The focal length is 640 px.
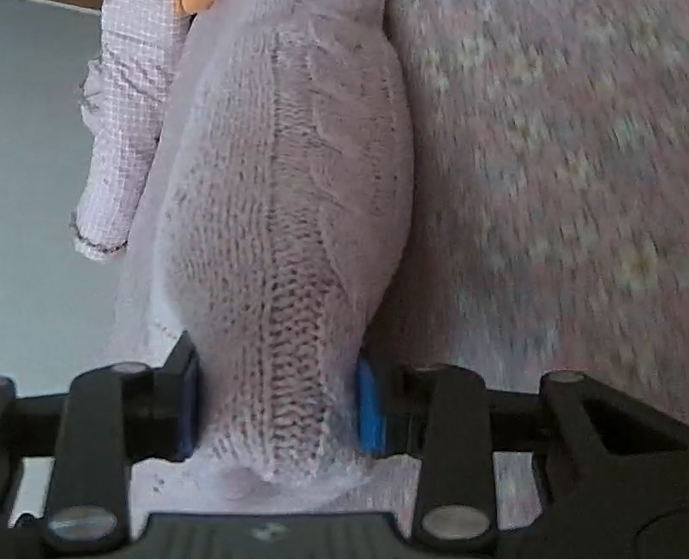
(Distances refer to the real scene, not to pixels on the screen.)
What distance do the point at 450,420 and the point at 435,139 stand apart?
0.380ft

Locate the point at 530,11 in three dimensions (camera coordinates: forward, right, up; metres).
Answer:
(0.149, 0.050, 0.067)

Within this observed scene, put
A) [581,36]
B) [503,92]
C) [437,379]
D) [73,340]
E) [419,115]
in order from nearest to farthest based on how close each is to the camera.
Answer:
[437,379] < [581,36] < [503,92] < [419,115] < [73,340]

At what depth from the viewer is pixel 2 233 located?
7.799 feet

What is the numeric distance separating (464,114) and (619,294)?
7.9cm

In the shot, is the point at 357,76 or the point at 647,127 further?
the point at 357,76

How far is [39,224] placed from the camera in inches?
97.71

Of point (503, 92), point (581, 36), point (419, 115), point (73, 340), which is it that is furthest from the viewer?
point (73, 340)

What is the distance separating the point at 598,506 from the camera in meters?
0.062

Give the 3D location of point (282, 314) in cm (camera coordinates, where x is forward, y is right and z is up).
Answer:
(12.7, -1.2, -0.7)

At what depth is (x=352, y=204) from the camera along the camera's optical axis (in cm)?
14.3

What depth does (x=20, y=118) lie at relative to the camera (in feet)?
8.895

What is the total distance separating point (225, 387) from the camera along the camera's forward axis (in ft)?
0.397

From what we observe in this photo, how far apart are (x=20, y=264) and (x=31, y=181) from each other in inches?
17.43

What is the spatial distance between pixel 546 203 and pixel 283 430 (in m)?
0.076

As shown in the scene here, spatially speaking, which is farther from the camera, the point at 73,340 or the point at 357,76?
the point at 73,340

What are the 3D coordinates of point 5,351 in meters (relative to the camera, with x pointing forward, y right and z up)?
(2.137, -1.250, -0.304)

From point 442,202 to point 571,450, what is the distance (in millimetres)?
113

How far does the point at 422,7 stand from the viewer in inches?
7.97

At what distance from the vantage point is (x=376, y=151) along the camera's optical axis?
15.3 cm

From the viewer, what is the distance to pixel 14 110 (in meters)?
2.730

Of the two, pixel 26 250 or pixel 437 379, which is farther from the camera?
pixel 26 250

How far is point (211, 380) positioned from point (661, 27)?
113 mm
